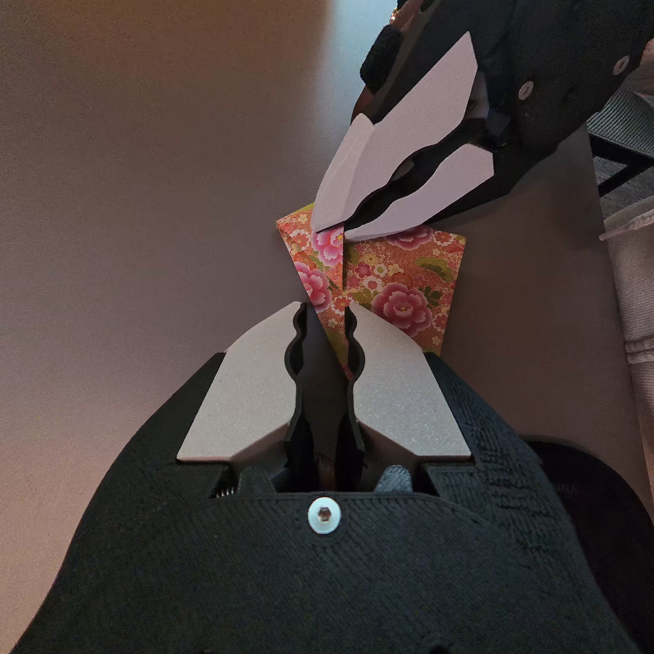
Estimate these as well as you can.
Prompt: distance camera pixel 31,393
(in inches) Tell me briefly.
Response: The z-distance from the camera to pixel 31,393 is 4.7 in.

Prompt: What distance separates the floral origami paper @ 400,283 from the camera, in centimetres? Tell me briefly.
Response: From the lens, the floral origami paper @ 400,283 is about 16.2 cm away.

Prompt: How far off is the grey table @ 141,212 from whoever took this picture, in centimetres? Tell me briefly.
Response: The distance between the lens and the grey table @ 141,212 is 14.8 cm.

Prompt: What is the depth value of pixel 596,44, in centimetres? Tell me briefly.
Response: Pixel 596,44 has a depth from the camera of 10.4 cm.

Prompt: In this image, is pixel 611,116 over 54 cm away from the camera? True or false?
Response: false

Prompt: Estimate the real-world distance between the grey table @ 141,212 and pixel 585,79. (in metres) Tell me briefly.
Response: Going straight from the grey table @ 141,212 to pixel 585,79 covers 0.212 m.

